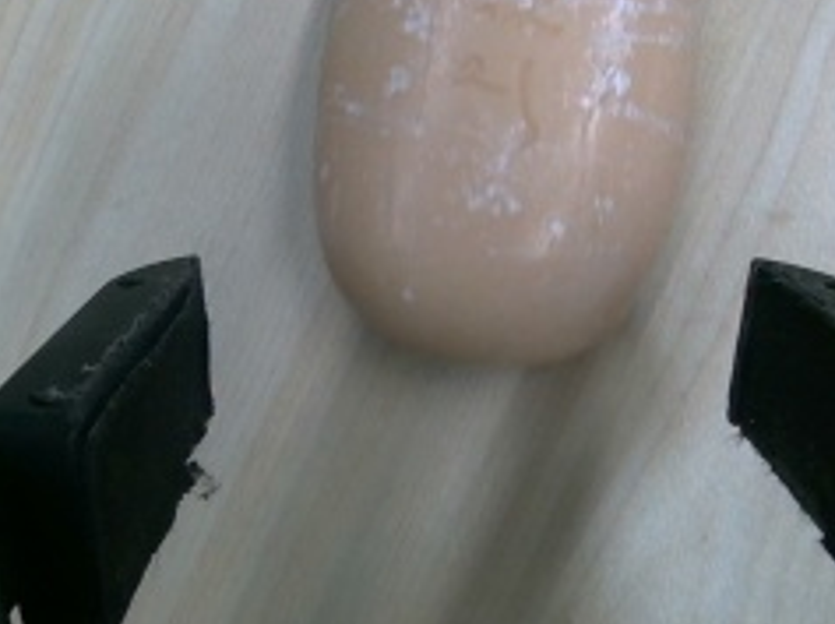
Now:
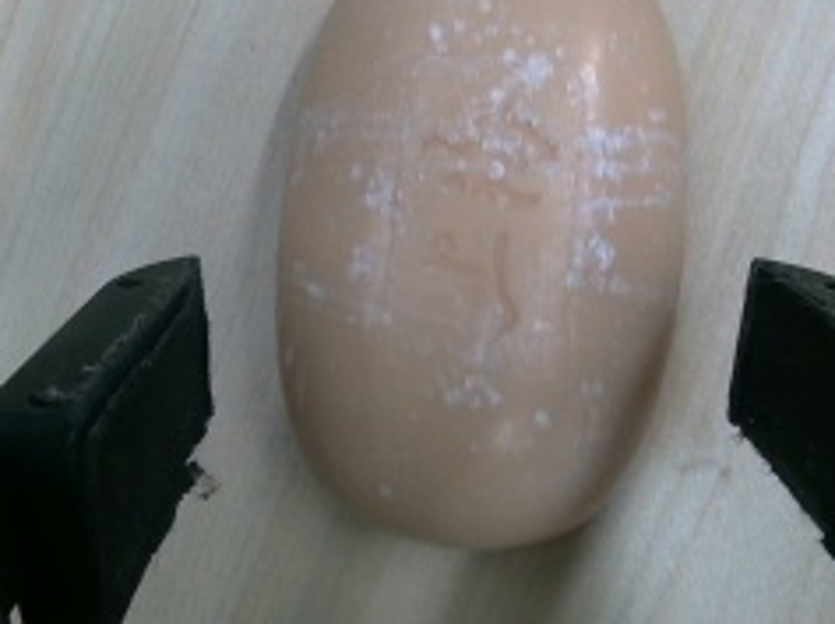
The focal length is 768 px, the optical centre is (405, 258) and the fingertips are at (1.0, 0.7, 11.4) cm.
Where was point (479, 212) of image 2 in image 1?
[507, 38]
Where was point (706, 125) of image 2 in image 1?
[719, 5]
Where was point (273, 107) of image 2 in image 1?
out of view
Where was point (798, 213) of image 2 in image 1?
[801, 90]
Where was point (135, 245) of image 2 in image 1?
[183, 96]
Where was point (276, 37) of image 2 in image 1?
out of view
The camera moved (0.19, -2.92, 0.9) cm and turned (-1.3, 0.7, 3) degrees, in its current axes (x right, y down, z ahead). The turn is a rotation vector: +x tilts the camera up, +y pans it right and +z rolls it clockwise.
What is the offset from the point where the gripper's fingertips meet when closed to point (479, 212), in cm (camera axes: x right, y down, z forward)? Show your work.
Match in image 1: (507, 38)
Lens distortion: small
Without the rotation = (507, 38) rotated by (1.3, -0.7, -3) degrees = (486, 15)
Disparity in y = 15 - 212 = -197 px
Pixels from centre = 15 - 258 = -243 px
Depth = (focal length * move down - pixels from centre * move ahead) / disparity = (768 * (-2.92) - (-243) * 0.9) / (-197) = (-2242.56 - (-218.7)) / (-197) = -2023.86 / (-197) = 10.3 cm
Right of the camera = (x - centre x) * depth / focal length = (479 - 405) * 10.3 / 768 = 1.0 cm
Down from the camera = (y - centre y) * depth / focal length = (212 - 258) * 10.3 / 768 = -0.6 cm
From the fingertips = (right, down, depth) - fingertips = (1.0, -0.6, 10.3) - (1.0, 0.7, 11.4) = (0.0, -1.3, -1.1) cm
Between the fingers? maybe
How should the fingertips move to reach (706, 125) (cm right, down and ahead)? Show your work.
Match in image 1: (719, 5)
Lens distortion: small
Without the rotation = (719, 5) rotated by (1.3, -0.7, -3) degrees = (696, -29)
Disparity in y = -29 - 125 = -154 px
Pixels from centre = -29 - 258 = -287 px
Depth = (focal length * move down - pixels from centre * move ahead) / disparity = (768 * (-2.92) - (-287) * 0.9) / (-154) = (-2242.56 - (-258.3)) / (-154) = -1984.26 / (-154) = 12.9 cm
Right of the camera = (x - centre x) * depth / focal length = (706 - 405) * 12.9 / 768 = 5.1 cm
Down from the camera = (y - centre y) * depth / focal length = (125 - 258) * 12.9 / 768 = -2.2 cm
From the fingertips = (right, down, depth) - fingertips = (5.1, -2.2, 12.9) - (1.0, 0.7, 11.4) = (4.1, -2.9, 1.5) cm
Between the fingers? no
